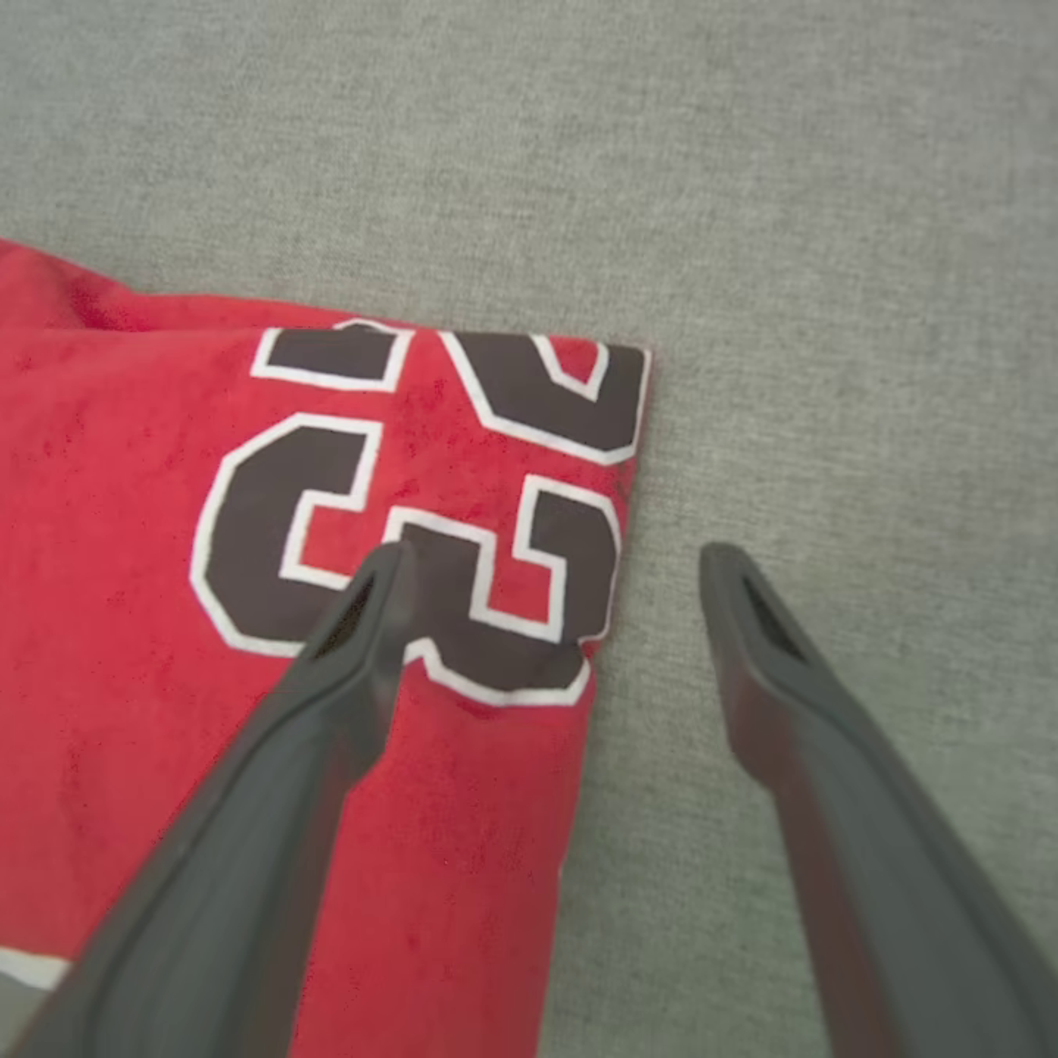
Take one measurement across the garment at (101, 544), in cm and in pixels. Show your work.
Real size ≈ 14.3 cm
Endpoints: (20, 949), (151, 295)
Size in the image = √((151 - 20)² + (949 - 295)²) = 667 px
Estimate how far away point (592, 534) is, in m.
0.14
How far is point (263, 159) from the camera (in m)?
0.20
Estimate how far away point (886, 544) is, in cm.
14.9
